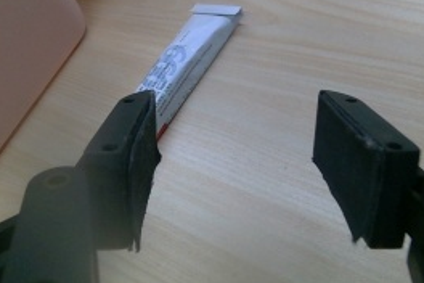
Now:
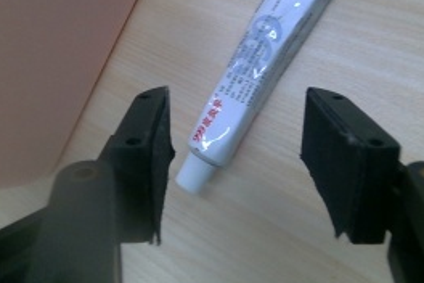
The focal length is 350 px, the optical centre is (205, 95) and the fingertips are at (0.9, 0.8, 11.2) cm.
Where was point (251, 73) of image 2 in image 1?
[158, 85]
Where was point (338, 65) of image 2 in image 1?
[238, 85]
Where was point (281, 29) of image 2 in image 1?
[185, 53]
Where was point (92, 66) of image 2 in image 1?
[27, 95]
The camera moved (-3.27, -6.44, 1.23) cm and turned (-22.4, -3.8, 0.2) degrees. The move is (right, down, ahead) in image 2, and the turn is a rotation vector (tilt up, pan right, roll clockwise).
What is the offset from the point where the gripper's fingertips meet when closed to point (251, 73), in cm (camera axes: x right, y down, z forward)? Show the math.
Same point in image 1: (158, 85)
Lens distortion: small
Without the rotation = (158, 85) rotated by (22.4, 3.8, -0.2) degrees = (178, -60)
Parallax in y = -60 − 73 = -133 px
Pixels from centre = -60 − 95 = -155 px
Depth = (focal length × move down − pixels from centre × move ahead) ÷ parallax = (350 × (-6.44) − (-155) × 1.23) ÷ (-133) = (-2254 − (-190.65)) ÷ (-133) = -2063.35 ÷ (-133) = 15.5 cm
Right of the camera = (x − centre x) × depth ÷ focal length = (251 − 205) × 15.5 ÷ 350 = 2.0 cm
Down from the camera = (y − centre y) × depth ÷ focal length = (73 − 95) × 15.5 ÷ 350 = -1.0 cm
From the fingertips = (right, down, depth) − fingertips = (2.0, -1.0, 15.5) − (0.9, 0.8, 11.2) = (1.1, -1.8, 4.3) cm
If I closed now, would that point be between the fingertips? no
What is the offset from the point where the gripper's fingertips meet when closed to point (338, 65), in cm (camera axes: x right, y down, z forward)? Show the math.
Same point in image 1: (238, 85)
Lens distortion: small
Without the rotation = (238, 85) rotated by (22.4, 3.8, -0.2) degrees = (266, -62)
Parallax in y = -62 − 65 = -127 px
Pixels from centre = -62 − 95 = -157 px
Depth = (focal length × move down − pixels from centre × move ahead) ÷ parallax = (350 × (-6.44) − (-157) × 1.23) ÷ (-127) = (-2254 − (-193.11)) ÷ (-127) = -2060.89 ÷ (-127) = 16.2 cm
Right of the camera = (x − centre x) × depth ÷ focal length = (338 − 205) × 16.2 ÷ 350 = 6.2 cm
Down from the camera = (y − centre y) × depth ÷ focal length = (65 − 95) × 16.2 ÷ 350 = -1.4 cm
From the fingertips = (right, down, depth) − fingertips = (6.2, -1.4, 16.2) − (0.9, 0.8, 11.2) = (5.3, -2.2, 5.0) cm
If I closed now, would that point be between the fingertips? no
